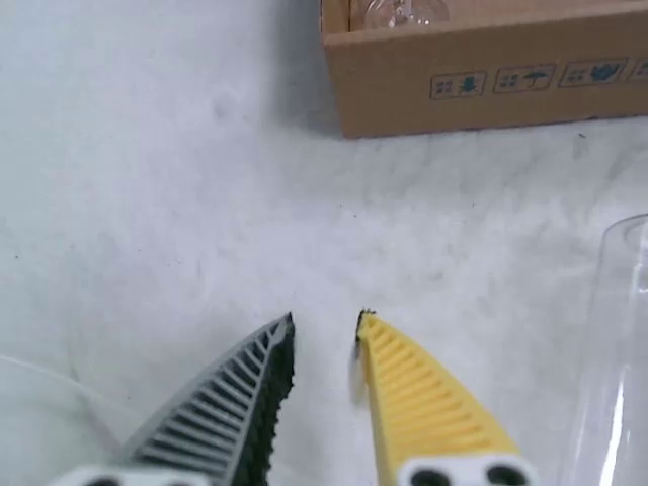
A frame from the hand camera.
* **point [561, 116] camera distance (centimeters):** 17.4
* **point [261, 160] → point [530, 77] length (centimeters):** 10.9
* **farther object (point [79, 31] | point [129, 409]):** point [79, 31]
